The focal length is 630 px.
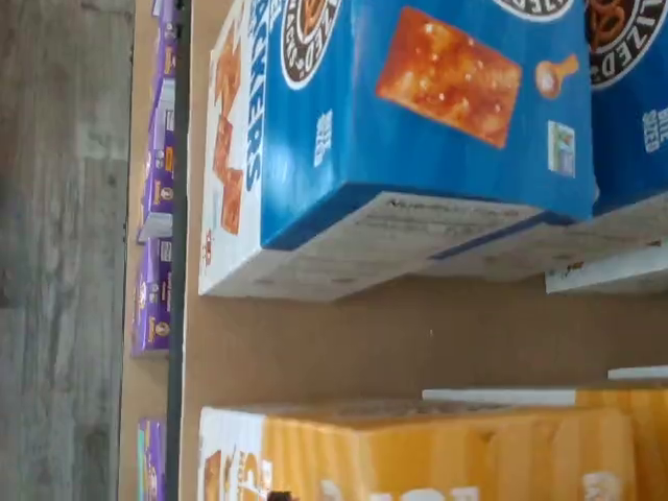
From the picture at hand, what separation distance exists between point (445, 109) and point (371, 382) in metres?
0.239

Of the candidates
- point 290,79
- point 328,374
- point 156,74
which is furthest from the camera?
point 156,74

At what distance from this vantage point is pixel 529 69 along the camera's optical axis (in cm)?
16.0

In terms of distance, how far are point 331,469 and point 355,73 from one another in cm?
9.1

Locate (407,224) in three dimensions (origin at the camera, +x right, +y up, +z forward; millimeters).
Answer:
(19, 11, 179)

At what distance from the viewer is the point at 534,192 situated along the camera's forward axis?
0.504 feet

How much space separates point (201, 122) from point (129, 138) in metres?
0.761

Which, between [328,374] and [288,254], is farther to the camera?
[328,374]

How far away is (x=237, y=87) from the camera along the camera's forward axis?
27.0cm

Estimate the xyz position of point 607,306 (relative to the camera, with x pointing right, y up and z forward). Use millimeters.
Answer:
(182, -31, 435)

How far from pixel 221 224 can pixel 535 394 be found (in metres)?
0.155

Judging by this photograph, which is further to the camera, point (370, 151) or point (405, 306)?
point (405, 306)

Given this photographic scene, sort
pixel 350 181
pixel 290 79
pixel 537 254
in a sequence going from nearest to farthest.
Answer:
1. pixel 350 181
2. pixel 290 79
3. pixel 537 254

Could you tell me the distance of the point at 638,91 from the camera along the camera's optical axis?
0.713ft

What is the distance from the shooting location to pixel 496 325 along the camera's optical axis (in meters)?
0.402

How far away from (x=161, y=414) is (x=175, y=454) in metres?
0.627

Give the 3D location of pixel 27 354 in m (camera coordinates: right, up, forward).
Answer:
(-0.472, -0.138, 0.949)

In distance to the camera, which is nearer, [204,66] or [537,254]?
[537,254]

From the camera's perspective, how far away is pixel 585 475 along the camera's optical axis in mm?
138

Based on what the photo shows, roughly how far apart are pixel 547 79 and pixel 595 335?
1.006ft

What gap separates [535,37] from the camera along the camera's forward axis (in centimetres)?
16.3

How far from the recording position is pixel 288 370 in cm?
34.6

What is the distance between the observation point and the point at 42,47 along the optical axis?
1041 millimetres
